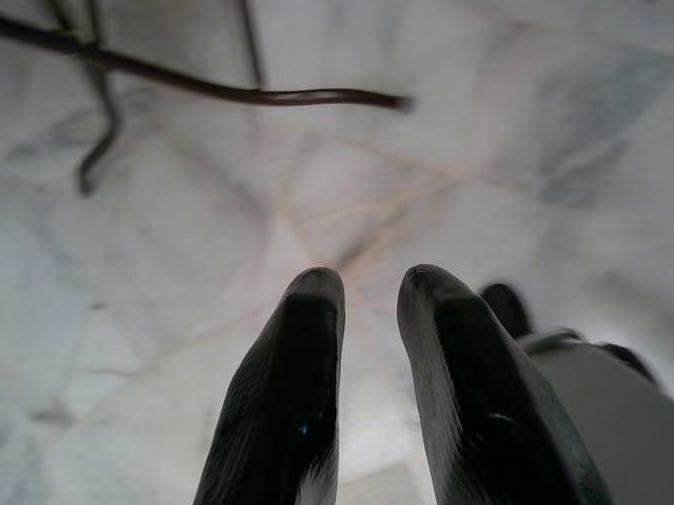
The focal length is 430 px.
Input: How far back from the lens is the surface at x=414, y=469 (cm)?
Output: 67.5 centimetres
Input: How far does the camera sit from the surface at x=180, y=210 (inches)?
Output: 32.6 inches
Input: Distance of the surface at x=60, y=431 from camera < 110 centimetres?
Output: yep
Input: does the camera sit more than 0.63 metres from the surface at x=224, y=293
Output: yep
